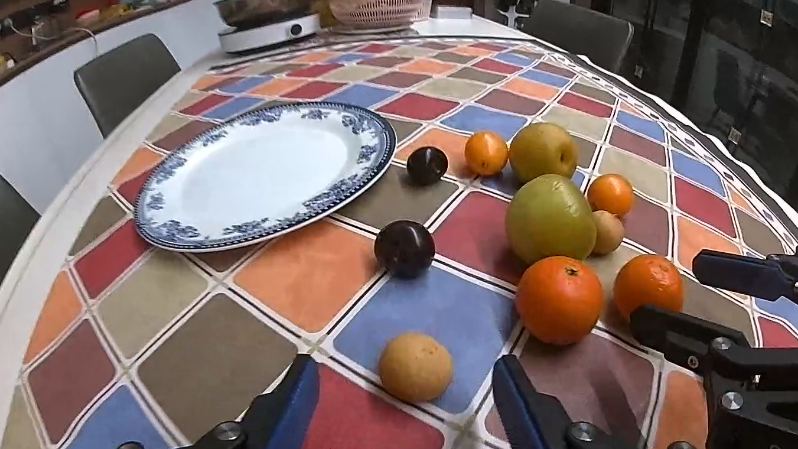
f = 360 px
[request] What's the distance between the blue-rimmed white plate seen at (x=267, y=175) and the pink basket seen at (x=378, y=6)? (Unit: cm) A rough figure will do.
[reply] 61
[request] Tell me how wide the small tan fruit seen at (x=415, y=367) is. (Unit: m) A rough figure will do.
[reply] 0.03
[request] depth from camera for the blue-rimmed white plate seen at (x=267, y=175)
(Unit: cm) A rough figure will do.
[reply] 26
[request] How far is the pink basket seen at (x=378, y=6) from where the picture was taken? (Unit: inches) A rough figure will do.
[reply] 24
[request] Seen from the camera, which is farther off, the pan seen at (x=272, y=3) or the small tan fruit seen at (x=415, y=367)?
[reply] pan
